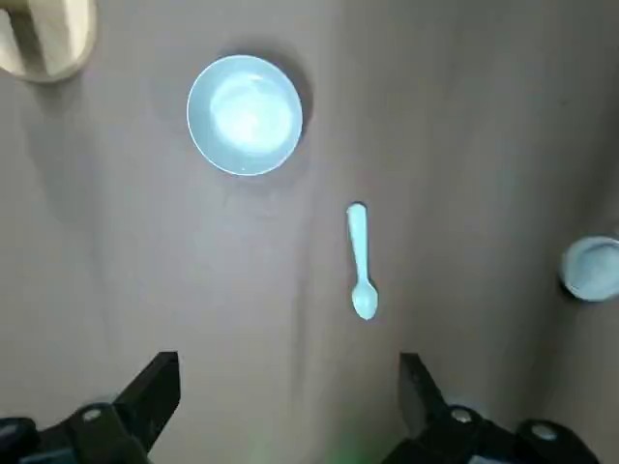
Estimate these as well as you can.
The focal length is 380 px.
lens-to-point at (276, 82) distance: 0.404 m
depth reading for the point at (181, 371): 0.558 m
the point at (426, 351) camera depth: 0.537 m
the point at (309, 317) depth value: 0.521 m
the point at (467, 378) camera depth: 0.551 m
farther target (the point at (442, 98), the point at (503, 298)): the point at (503, 298)
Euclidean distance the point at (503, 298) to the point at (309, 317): 0.265 m
